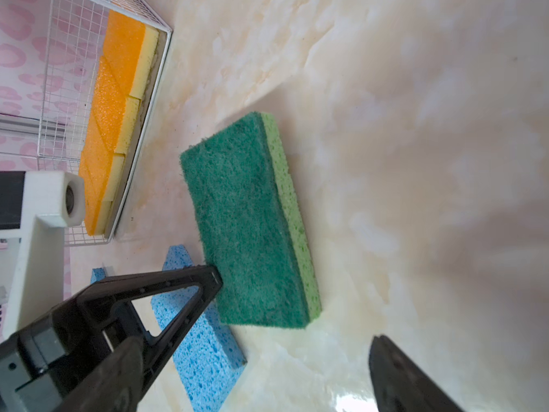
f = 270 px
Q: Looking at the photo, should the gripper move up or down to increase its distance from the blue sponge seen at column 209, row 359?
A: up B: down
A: A
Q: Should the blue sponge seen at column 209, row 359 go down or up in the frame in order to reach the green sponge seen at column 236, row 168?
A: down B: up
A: B
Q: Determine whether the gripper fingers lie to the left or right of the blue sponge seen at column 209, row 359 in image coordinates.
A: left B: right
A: B
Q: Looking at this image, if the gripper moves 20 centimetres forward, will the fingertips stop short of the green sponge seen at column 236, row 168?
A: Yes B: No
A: B
